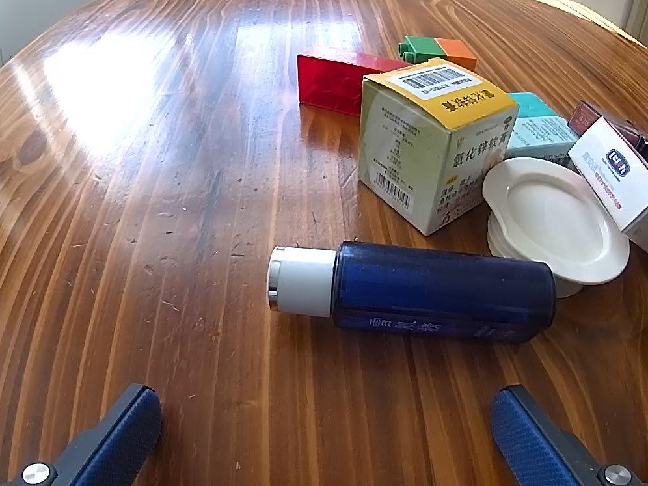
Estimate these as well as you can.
For someone facing the camera, would it be right to tell them the blue bottle near (367, 287) is on their left compared to the white round lid?
=> No
If the white round lid slid into the clutter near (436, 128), which way would the clutter get knocked from the camera's view, left or right?
=> Left
If the image were rotated a full 360 degrees, which side would the clutter be on, right or left?
=> Right
Treating the image as a 2D array with row 0 at the bottom, is the blue bottle near (367, 287) in a lower-numbered row than the clutter?
=> Yes
